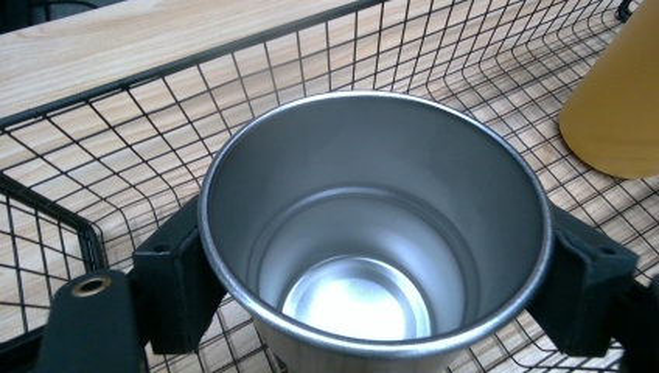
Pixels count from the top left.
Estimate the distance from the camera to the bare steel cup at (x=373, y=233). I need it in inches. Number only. 5
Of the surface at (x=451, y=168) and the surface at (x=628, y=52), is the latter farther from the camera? yes
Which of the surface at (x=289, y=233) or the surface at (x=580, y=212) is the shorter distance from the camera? surface at (x=289, y=233)
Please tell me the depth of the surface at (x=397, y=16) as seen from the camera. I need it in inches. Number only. 9
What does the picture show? A shiny metal cup is held between dark gripper fingers over a wire basket.
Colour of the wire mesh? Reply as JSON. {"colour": "black"}
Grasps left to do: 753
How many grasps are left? 753 grasps
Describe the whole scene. An empty silver metal cup sits between two black gripper fingers, seen from above. Around it is a black wire basket on a light wood-grain surface. A yellow-orange object is partly visible at the upper right.
